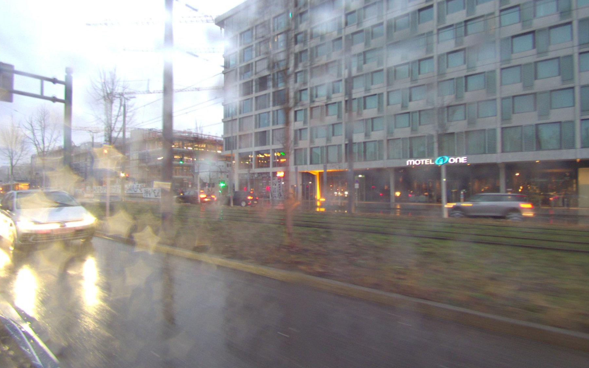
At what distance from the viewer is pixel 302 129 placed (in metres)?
47.5

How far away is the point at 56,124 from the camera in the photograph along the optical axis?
20.3 meters

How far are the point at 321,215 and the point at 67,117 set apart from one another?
14.0 m

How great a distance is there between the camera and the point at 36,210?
807 cm

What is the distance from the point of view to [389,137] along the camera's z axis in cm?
3896

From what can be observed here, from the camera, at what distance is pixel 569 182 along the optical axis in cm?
3034

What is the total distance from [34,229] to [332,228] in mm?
8221

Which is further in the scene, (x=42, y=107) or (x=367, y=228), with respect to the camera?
(x=42, y=107)

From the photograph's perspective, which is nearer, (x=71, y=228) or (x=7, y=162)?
(x=71, y=228)

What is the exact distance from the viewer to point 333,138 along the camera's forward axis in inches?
1731

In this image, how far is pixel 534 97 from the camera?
1199 inches

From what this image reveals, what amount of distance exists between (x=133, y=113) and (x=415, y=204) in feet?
109

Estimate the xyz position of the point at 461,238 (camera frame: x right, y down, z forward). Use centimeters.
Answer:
(426, 134, 846)

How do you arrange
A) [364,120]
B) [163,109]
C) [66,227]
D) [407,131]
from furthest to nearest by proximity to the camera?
[364,120]
[407,131]
[163,109]
[66,227]

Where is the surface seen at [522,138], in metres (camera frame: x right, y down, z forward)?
(21.22, -4.10, 31.01)

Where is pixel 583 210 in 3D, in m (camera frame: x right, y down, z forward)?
(25.60, 2.24, 29.66)

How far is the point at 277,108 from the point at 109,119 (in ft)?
33.2

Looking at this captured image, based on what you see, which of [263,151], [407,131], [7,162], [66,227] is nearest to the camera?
[66,227]

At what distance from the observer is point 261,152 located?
184ft

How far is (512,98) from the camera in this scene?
31.5 m

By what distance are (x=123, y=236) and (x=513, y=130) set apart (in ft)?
114

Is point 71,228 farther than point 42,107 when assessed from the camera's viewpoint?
No

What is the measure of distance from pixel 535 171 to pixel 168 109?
114 feet
